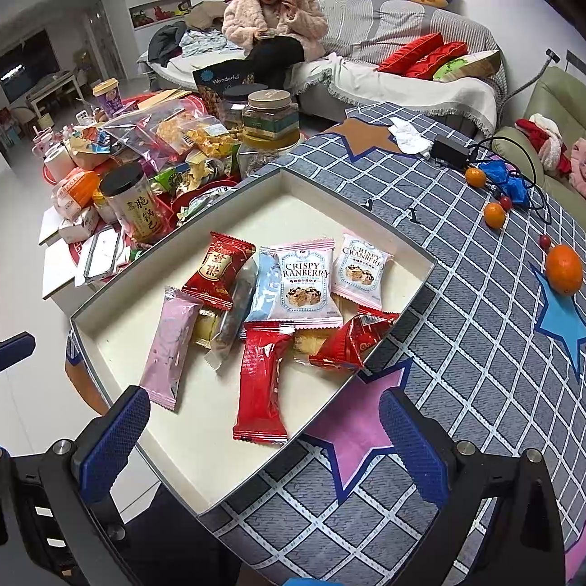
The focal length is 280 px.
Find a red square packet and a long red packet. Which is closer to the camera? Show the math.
Red square packet: at (219, 269), depth ≈ 20.9 cm
Long red packet: at (263, 383), depth ≈ 18.6 cm
Depths: 18.6 < 20.9
Closer: long red packet
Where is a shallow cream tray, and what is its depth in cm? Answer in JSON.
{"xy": [189, 446], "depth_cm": 18.8}
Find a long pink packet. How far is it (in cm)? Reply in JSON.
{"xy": [169, 346], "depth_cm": 20.3}
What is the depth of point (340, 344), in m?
0.179
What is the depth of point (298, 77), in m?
1.040
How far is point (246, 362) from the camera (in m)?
0.196
